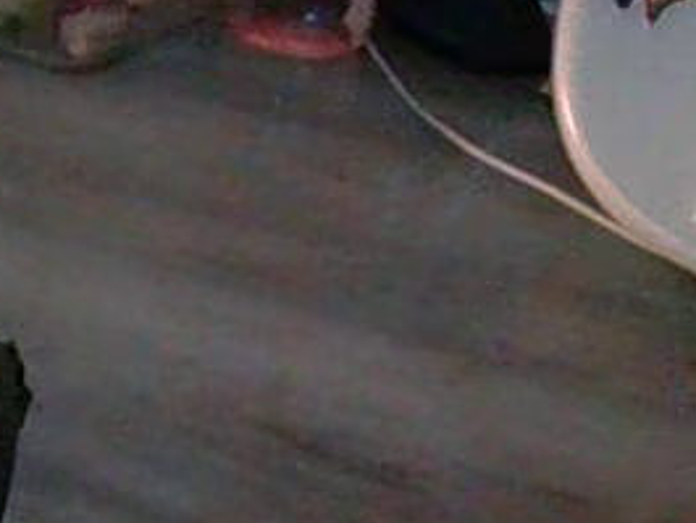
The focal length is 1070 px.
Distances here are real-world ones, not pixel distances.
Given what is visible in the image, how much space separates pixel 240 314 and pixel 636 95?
0.156 meters

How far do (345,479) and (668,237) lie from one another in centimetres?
15.2

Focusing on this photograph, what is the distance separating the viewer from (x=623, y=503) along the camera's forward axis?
0.258 meters

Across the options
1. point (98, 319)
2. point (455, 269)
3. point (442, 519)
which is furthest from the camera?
point (455, 269)

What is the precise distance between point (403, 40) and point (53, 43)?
183mm

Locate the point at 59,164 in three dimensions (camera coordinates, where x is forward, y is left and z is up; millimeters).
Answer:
(367, 100, 34)

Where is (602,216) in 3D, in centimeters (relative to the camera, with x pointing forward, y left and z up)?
(39.8, -9.3, 1.6)

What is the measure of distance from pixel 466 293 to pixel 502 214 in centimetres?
6.3

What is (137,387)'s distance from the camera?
26.5cm

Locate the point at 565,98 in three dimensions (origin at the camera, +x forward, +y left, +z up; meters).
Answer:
(0.369, -0.074, 0.055)

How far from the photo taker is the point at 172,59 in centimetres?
47.5

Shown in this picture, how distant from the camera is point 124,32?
457 millimetres

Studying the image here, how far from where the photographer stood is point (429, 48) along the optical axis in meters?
0.538

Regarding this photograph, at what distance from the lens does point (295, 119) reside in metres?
0.435

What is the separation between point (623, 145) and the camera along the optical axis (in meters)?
0.357

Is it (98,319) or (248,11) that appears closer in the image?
(98,319)

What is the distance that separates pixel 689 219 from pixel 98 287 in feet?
0.607

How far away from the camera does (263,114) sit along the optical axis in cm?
43.6

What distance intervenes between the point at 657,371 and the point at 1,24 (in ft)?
0.966

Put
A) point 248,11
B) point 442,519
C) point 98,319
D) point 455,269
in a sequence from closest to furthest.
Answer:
point 442,519 → point 98,319 → point 455,269 → point 248,11

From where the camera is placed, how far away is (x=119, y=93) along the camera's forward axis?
17.00 inches

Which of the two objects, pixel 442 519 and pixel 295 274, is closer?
pixel 442 519
